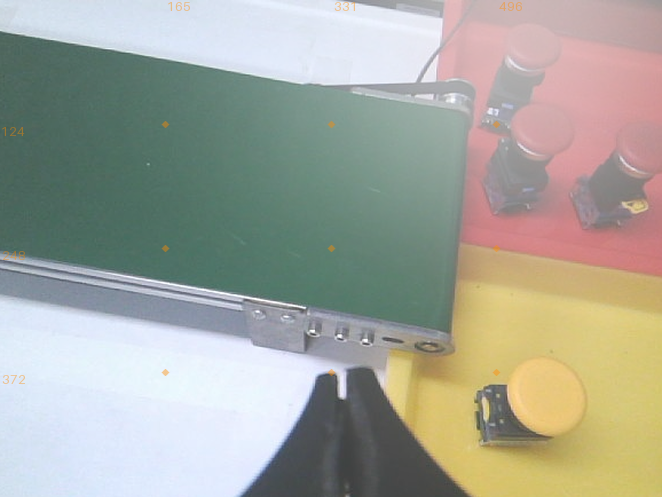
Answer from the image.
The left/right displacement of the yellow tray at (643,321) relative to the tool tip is eight inches to the right.
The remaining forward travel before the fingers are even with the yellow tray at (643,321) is nine inches.
